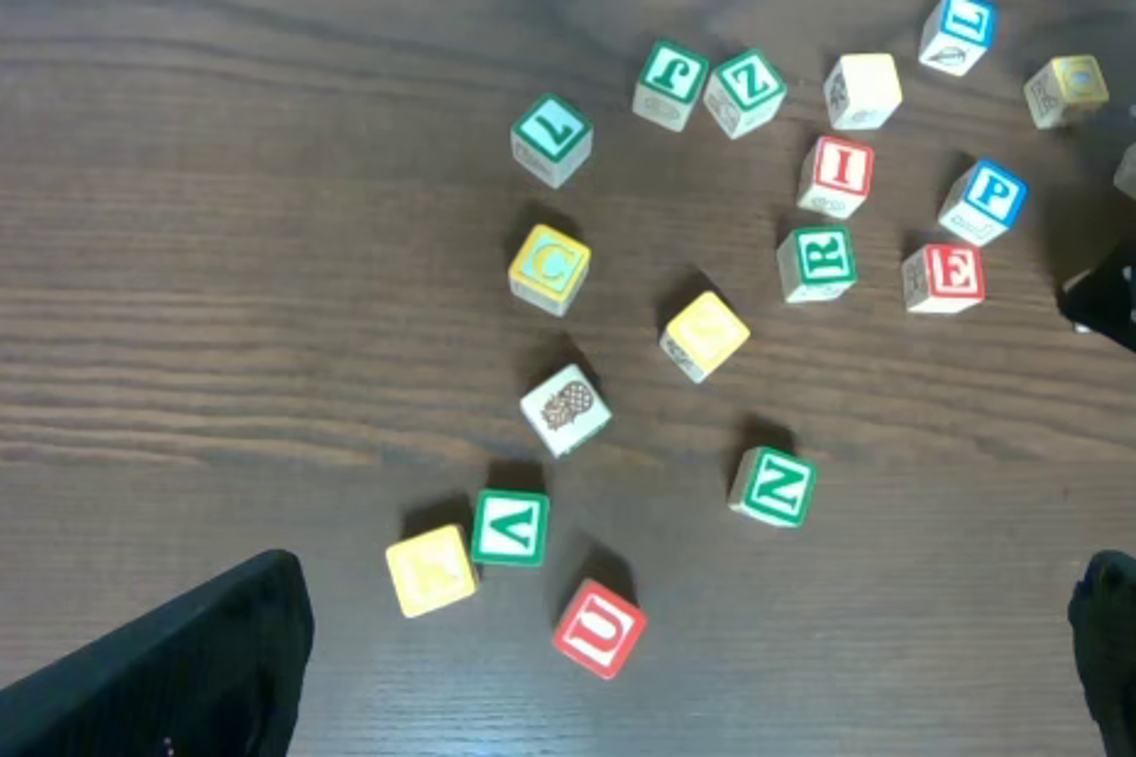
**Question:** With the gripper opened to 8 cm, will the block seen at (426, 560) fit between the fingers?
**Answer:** yes

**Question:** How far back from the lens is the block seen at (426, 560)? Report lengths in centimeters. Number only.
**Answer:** 33.3

